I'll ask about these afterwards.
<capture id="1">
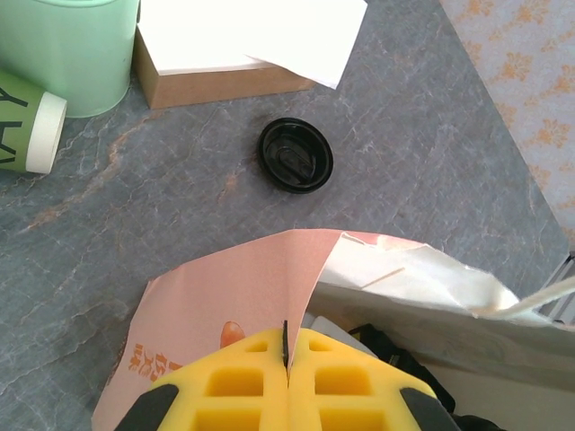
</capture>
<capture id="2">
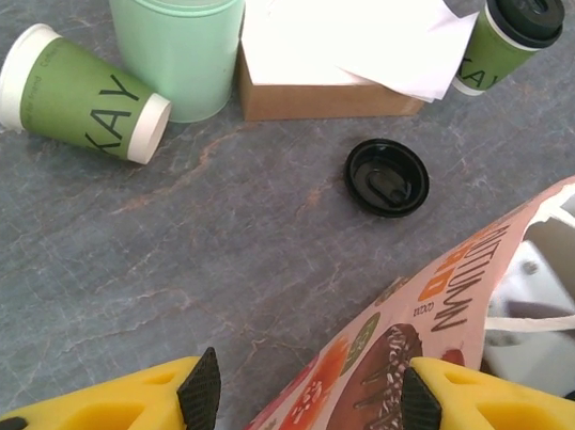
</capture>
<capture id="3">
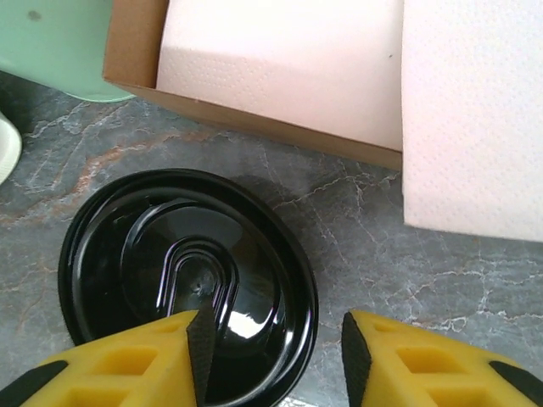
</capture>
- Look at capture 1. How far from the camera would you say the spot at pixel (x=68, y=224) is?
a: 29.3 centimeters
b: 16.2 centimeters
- a: 29.3 centimeters
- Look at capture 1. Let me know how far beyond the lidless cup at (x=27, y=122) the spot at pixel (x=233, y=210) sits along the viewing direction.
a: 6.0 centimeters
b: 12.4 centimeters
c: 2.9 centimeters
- b: 12.4 centimeters
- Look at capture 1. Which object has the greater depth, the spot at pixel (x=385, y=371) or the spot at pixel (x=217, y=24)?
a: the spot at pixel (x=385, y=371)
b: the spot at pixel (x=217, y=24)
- b: the spot at pixel (x=217, y=24)
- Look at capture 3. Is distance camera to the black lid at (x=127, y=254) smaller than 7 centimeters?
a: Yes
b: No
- b: No
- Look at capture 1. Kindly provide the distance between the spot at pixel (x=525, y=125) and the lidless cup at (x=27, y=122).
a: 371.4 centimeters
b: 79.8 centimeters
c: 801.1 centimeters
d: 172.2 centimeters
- b: 79.8 centimeters
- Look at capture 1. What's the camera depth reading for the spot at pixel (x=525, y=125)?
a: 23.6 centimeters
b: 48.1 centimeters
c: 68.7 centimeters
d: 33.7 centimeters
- c: 68.7 centimeters
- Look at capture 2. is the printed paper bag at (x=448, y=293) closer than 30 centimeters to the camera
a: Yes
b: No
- a: Yes
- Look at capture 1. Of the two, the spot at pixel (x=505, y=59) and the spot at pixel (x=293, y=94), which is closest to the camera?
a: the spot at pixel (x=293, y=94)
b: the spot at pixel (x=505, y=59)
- a: the spot at pixel (x=293, y=94)
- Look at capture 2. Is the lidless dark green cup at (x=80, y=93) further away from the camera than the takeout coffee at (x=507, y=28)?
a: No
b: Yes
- a: No
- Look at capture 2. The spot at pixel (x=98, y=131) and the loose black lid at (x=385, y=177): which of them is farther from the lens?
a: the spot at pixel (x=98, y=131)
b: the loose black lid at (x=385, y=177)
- b: the loose black lid at (x=385, y=177)
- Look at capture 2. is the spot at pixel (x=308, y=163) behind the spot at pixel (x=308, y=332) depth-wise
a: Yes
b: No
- a: Yes
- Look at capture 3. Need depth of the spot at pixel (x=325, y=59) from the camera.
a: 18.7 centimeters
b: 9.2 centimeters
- b: 9.2 centimeters
